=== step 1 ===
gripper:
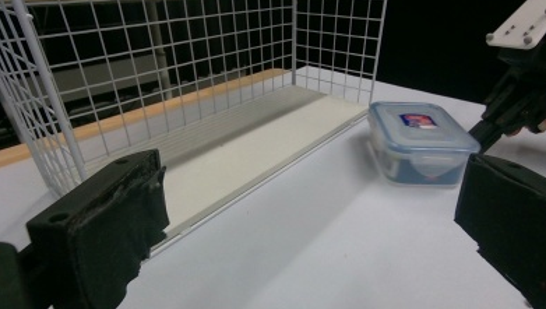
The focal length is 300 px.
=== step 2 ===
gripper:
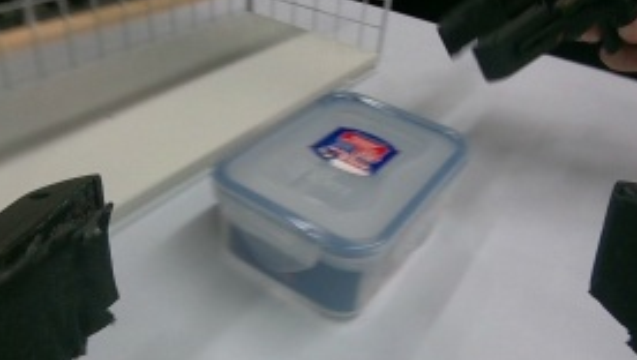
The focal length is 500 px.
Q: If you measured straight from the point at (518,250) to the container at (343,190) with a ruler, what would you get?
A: Close to 12.1cm.
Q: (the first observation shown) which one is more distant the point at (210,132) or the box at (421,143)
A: The point at (210,132) is the more distant one.
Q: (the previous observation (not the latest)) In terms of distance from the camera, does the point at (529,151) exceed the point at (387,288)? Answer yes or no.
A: Yes.
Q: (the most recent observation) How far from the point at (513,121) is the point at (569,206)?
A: Roughly 10.8cm.
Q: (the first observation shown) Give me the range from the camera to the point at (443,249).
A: The camera is 24.5cm from the point at (443,249).
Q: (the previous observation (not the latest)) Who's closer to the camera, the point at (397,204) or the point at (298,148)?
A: It's the point at (397,204).
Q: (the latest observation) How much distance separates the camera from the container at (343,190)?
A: About 22.5cm from the camera.
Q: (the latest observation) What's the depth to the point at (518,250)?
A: It's about 28.2cm away.
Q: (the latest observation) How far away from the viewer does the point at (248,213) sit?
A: The depth is 21.8cm.
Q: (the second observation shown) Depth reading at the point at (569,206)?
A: Depth: 32.2cm.
